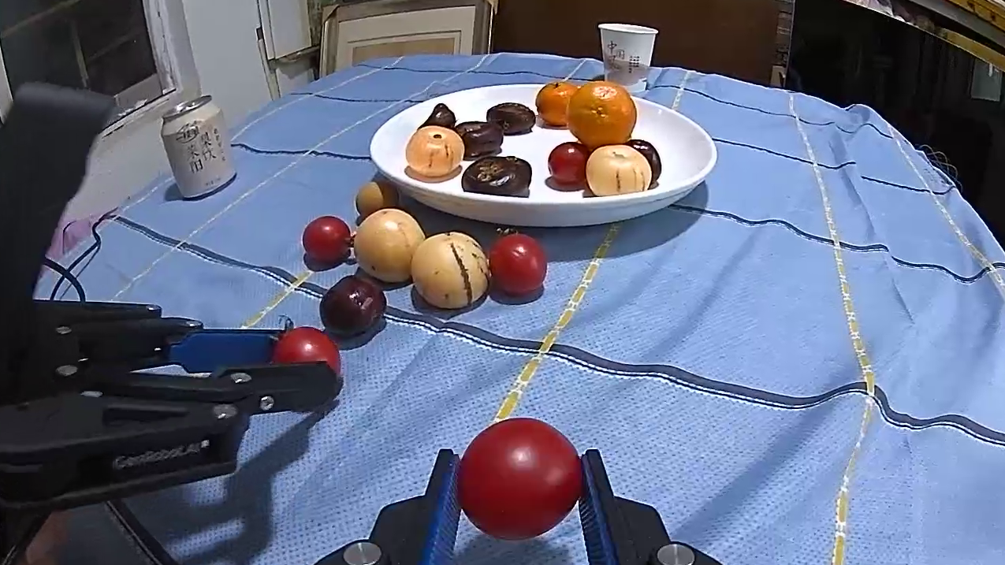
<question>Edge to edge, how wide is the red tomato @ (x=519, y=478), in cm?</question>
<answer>2.8</answer>
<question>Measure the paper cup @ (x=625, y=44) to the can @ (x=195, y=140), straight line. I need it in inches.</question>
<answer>18.7</answer>
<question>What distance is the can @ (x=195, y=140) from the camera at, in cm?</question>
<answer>33.9</answer>
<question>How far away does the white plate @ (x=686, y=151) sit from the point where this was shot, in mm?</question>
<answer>338</answer>
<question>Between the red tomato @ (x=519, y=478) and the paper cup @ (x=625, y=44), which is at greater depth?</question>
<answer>paper cup</answer>
